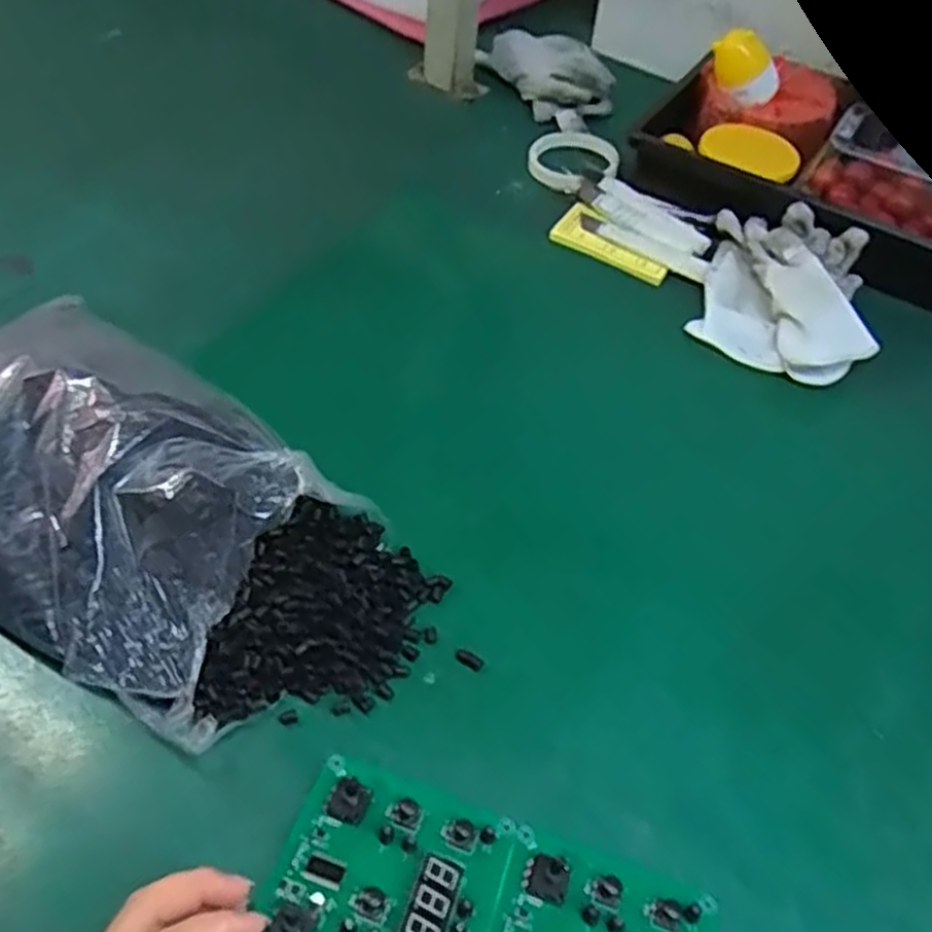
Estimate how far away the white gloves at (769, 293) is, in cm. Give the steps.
Edges: (683, 330), (870, 331)
True size ≈ 15.2 cm
Apparent size = √((870 - 683)² + (331 - 330)²) = 187 px
Focal length ≈ 810 px
Distance = focal length × true size / apparent size = 810 × 15.2 / 187 = 65.8 cm
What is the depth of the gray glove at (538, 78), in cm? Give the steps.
Edges: (493, 37), (584, 129)
True size ≈ 14.1 cm
Apparent size = √((584 - 493)² + (129 - 37)²) = 129 px
Distance = focal length × true size / apparent size = 810 × 14.1 / 129 = 88.5 cm
